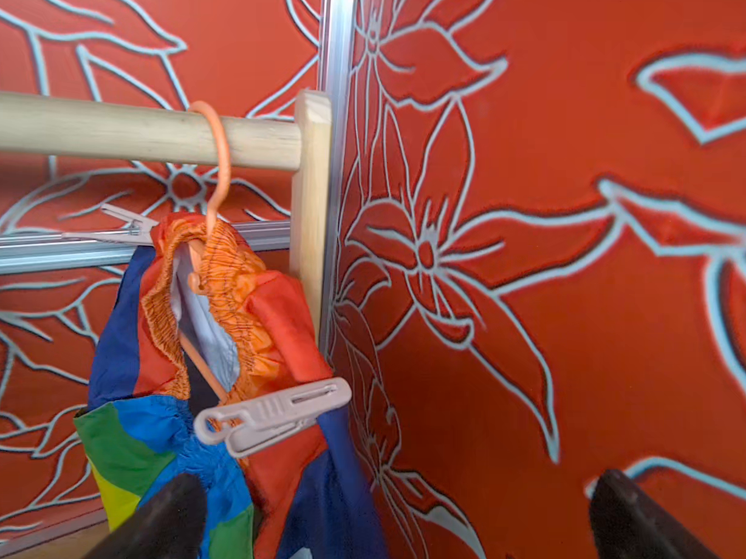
What advance is still needed to bring the fingertips level with the pale pink plastic clothespin, in centimeters?
Answer: around 6.7cm
The pale pink plastic clothespin — left of the gripper or not?
Answer: yes
